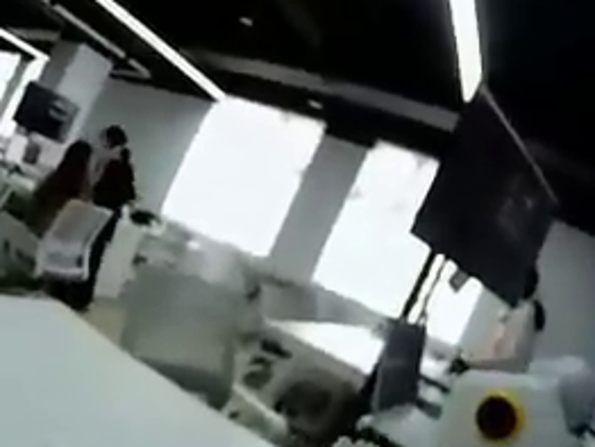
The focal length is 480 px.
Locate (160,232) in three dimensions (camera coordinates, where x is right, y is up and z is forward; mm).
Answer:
(-1385, -76, 4722)

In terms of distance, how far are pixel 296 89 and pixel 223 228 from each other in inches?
67.89

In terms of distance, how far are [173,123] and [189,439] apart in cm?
544.8

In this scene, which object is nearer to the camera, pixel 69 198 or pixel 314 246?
pixel 69 198

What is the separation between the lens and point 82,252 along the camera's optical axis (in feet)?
10.233

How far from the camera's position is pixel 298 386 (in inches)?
91.03

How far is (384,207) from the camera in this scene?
4.975 meters

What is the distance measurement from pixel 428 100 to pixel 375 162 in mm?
1117

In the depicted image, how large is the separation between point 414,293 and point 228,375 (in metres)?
0.818

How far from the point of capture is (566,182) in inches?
151.70

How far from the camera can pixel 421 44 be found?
11.028 feet

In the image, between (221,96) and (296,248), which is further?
(221,96)

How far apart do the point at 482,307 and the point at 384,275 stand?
40.68 inches

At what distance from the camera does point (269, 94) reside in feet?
17.987

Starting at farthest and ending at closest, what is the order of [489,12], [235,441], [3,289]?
[3,289], [489,12], [235,441]

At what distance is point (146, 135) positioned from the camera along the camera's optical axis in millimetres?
5884

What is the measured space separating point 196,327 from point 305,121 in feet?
13.633

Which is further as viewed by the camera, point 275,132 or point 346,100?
point 275,132

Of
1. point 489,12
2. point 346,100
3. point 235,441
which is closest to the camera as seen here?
point 235,441

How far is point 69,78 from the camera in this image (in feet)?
17.966

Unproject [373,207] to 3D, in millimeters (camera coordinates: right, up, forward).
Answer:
(794, 168, 5012)

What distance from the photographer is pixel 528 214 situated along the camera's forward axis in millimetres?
1184

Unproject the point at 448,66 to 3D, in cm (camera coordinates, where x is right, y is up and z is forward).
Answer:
(114.5, 124.3, 349.4)
